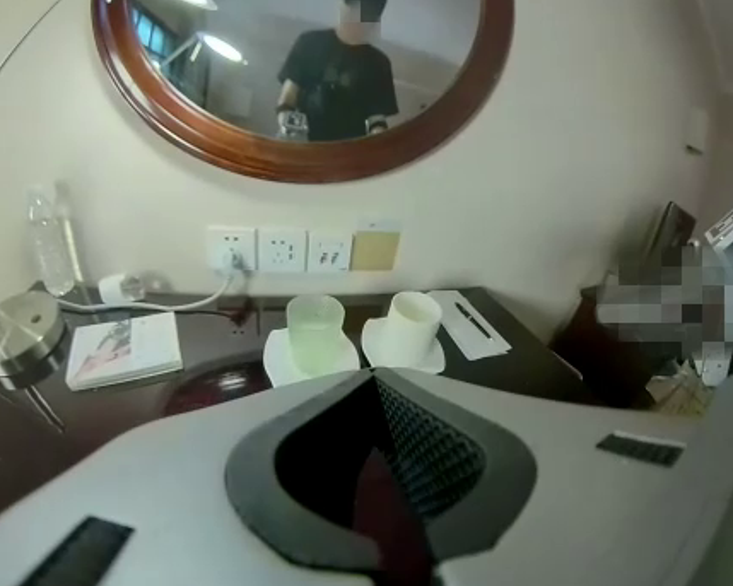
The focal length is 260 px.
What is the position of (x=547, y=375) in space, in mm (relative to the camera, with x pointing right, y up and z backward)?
(344, -172, -444)

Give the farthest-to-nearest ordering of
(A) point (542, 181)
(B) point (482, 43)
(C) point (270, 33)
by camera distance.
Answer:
(A) point (542, 181)
(B) point (482, 43)
(C) point (270, 33)

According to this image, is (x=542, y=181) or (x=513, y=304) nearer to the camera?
(x=542, y=181)

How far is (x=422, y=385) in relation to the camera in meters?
0.107

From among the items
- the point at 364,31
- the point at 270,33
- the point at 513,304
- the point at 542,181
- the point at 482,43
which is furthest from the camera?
the point at 513,304

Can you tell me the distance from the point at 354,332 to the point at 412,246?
0.773ft

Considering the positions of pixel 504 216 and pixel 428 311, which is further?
pixel 504 216

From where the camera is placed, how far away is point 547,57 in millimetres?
381

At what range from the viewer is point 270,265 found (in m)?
0.495

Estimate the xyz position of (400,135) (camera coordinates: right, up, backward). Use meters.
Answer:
(0.062, 0.280, -0.404)

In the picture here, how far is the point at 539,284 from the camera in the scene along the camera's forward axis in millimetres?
826

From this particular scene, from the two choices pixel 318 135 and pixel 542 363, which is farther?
pixel 542 363

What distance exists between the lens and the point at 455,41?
0.331 meters

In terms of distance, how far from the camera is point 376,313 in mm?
544

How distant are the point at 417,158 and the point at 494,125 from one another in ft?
0.729

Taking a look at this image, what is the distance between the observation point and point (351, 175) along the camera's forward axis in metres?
0.422

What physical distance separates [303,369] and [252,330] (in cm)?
12.9

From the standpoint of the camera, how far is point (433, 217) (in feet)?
1.792

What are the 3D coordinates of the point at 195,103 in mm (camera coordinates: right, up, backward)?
(-275, 284, -292)

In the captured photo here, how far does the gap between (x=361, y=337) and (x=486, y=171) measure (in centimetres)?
45.8

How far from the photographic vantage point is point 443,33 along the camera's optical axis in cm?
31.7

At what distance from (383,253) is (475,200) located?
257mm

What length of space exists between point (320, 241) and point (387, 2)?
465 millimetres
